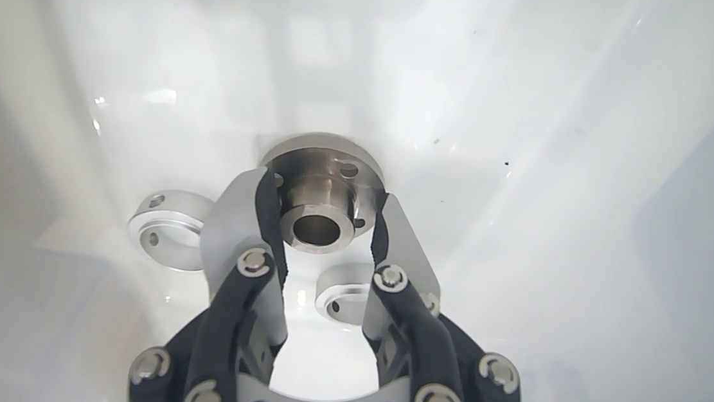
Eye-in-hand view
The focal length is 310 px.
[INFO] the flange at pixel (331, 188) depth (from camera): 11.8 cm
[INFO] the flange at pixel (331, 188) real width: 4.0 cm
